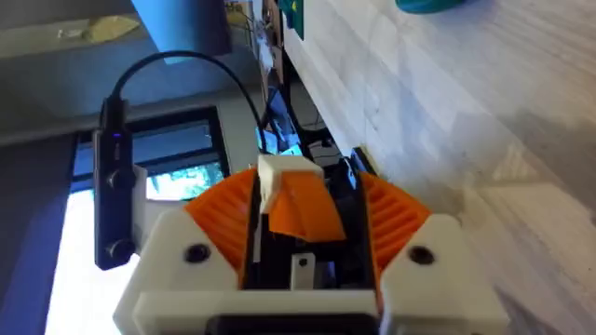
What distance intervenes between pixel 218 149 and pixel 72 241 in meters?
1.465

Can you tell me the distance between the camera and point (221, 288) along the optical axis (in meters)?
0.101

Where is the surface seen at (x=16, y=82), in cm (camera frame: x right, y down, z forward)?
(-238.7, -67.5, 283.7)

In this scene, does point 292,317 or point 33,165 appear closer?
point 292,317

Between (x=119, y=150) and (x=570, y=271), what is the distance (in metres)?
0.348

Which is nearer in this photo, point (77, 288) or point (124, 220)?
point (124, 220)

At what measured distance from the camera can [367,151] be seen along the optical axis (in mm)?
489

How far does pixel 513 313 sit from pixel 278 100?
0.751 metres

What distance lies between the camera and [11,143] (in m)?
2.975

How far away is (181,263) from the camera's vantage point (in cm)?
11.0

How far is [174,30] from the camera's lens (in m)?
1.624

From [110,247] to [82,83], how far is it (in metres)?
3.308

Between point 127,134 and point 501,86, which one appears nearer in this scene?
point 501,86

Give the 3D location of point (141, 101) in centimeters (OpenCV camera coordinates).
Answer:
(-162.1, -61.6, 342.8)

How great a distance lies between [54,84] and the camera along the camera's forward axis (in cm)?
293.1

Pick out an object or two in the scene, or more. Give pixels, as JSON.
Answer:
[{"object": "vegetable", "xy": [428, 5]}]

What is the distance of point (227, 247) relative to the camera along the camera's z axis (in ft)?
0.385

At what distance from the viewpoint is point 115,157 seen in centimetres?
29.8
